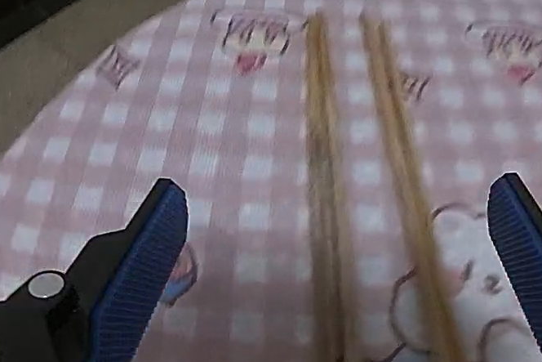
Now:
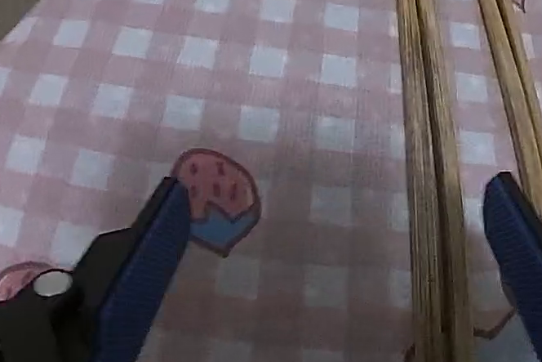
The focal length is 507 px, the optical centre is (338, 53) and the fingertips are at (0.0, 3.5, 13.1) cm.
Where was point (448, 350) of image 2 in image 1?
out of view
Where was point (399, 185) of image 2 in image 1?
[303, 252]
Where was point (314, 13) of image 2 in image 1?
[240, 124]
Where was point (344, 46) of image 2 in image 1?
[262, 148]
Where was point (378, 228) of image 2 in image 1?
[286, 283]
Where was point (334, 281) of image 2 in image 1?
[252, 322]
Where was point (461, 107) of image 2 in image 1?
[357, 188]
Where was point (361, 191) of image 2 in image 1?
[273, 257]
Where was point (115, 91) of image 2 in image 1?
[90, 191]
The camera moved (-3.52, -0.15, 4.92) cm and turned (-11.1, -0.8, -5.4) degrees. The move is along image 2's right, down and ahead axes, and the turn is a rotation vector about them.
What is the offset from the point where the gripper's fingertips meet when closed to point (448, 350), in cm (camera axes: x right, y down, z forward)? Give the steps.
In image 1: out of view, so can't triangulate
Depth by eye ≈ 12.1 cm
Right of the camera ≈ 3.0 cm
Down from the camera ≈ 8.3 cm
From the fingertips = (right, down, depth) - fingertips = (3.0, 8.3, 12.1) - (0.0, 3.5, 13.1) = (3.0, 4.8, -1.0) cm
Between the fingers? no
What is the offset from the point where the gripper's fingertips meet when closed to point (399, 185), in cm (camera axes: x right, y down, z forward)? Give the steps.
In image 1: (303, 252)
Lens distortion: large, but it mostly cancels out here
Corrected for the turn = (303, 252) rotated by (11.1, 0.8, 5.4) degrees = (299, 142)
Disparity in x = 299 - 399 = -100 px
Pixels from centre = 299 - 338 = -39 px
Depth = (focal length × move right - pixels from centre × move ahead) / disparity = (507 × (-3.52) - (-39) × 4.92) / (-100) = (-1784.64 - (-191.88)) / (-100) = -1592.76 / (-100) = 15.9 cm
Right of the camera ≈ 2.0 cm
Down from the camera ≈ 4.3 cm
From the fingertips = (right, down, depth) - fingertips = (2.0, 4.3, 15.9) - (0.0, 3.5, 13.1) = (2.0, 0.8, 2.8) cm
Between the fingers? no
